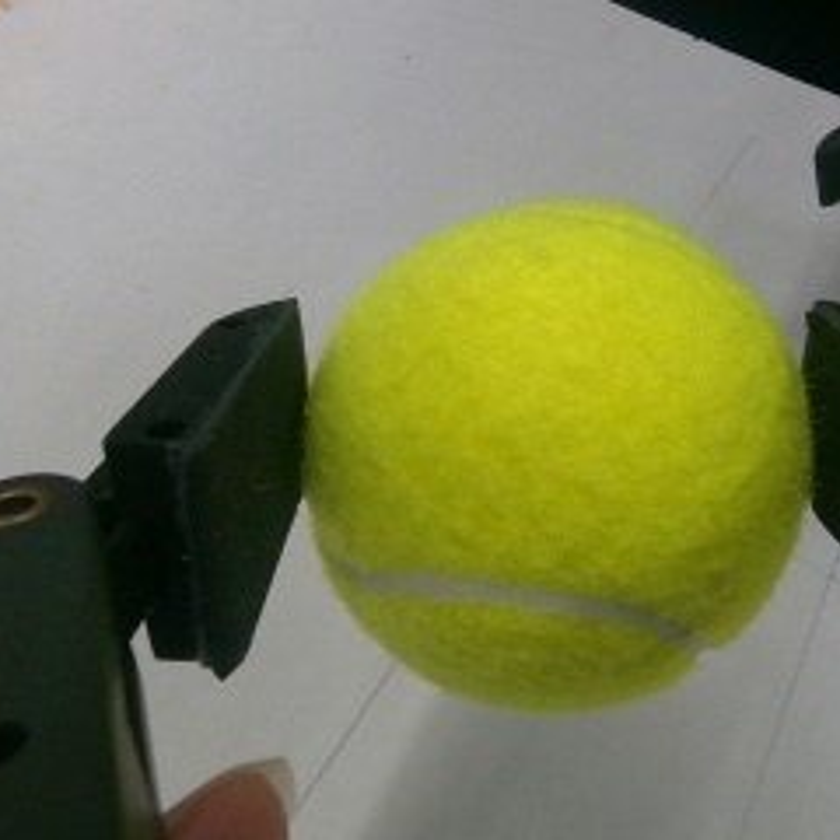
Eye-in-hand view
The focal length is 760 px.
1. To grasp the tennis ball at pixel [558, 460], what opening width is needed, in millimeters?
The tennis ball at pixel [558, 460]: about 54mm.
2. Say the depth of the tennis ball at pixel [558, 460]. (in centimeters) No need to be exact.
The tennis ball at pixel [558, 460] sits about 7cm away.
